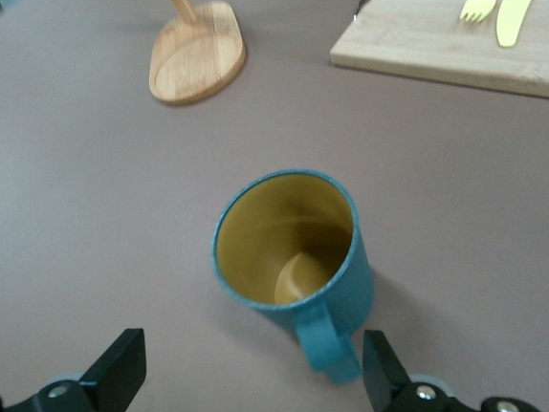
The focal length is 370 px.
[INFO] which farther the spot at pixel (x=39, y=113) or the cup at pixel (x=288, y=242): the spot at pixel (x=39, y=113)
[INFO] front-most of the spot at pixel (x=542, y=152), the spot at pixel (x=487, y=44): the spot at pixel (x=542, y=152)
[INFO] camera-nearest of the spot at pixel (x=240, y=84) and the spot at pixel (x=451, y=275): the spot at pixel (x=451, y=275)
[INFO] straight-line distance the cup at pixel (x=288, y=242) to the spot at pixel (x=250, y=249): 3.7 centimeters
